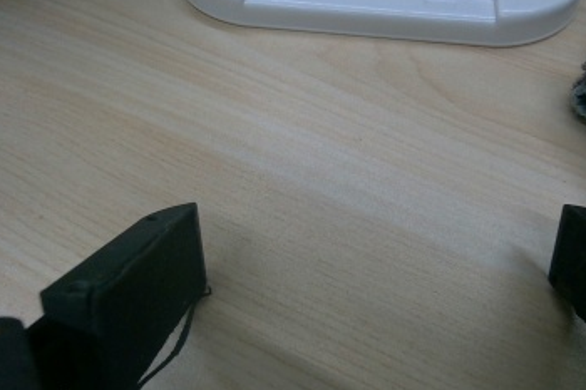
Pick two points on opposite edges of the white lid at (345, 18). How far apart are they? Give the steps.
Actual size ≈ 13.4 cm
Opposite edges: (220, 18), (570, 18)
Size in the image = 570 − 220 = 350 px
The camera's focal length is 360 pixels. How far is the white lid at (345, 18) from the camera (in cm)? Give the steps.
Depth = focal length × actual size ÷ size in the image = 360 × 13.4 ÷ 350 = 13.8 cm
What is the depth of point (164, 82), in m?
0.130
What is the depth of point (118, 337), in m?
0.057
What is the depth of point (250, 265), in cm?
10.0
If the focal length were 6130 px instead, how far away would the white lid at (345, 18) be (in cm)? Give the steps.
Depth = focal length × actual size ÷ size in the image = 6130 × 13.4 ÷ 350 = 234.7 cm
